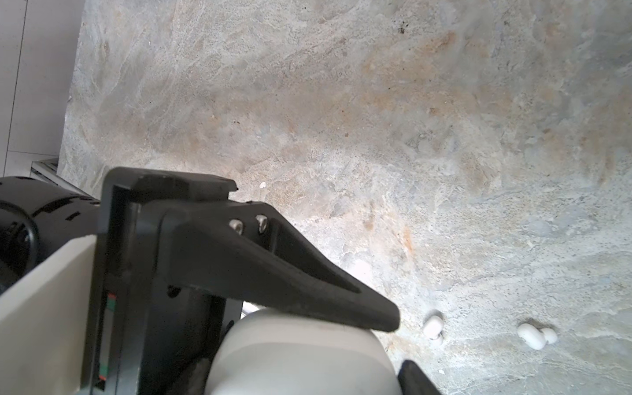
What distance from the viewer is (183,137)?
411 millimetres

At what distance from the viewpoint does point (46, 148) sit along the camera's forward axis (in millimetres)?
547

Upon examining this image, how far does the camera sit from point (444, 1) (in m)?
0.297

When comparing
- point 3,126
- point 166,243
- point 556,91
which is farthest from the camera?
point 3,126

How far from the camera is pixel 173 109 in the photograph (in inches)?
16.44

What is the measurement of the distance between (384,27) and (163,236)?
1.017 ft

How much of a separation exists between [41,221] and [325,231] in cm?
25.7

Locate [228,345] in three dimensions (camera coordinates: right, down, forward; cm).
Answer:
(-2.5, 4.0, 8.3)

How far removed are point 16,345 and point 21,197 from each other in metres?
0.105

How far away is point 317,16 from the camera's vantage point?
1.119 feet

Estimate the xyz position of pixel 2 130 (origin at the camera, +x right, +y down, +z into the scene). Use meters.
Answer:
(-0.543, -0.110, 0.483)

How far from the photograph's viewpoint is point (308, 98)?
1.138 feet

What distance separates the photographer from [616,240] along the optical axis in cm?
25.6

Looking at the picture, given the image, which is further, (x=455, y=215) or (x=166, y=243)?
(x=455, y=215)

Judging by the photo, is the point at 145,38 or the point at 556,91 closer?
the point at 556,91

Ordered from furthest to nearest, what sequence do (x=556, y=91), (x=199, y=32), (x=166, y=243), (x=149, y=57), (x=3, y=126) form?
(x=3, y=126) > (x=149, y=57) > (x=199, y=32) > (x=556, y=91) > (x=166, y=243)

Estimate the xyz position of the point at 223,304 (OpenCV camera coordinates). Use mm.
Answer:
(-41, 44, 127)

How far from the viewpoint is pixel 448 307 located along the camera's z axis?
0.299 metres

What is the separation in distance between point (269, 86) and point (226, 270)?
0.312 meters

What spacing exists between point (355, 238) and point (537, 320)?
0.176 m

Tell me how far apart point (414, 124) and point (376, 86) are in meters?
0.055

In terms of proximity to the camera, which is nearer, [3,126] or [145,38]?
[145,38]

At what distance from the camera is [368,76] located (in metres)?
0.322
